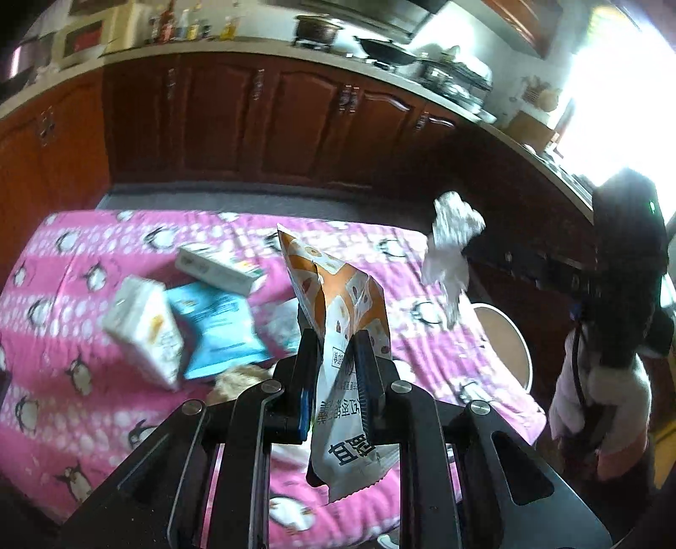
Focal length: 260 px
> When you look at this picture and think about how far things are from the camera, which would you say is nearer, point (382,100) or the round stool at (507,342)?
the round stool at (507,342)
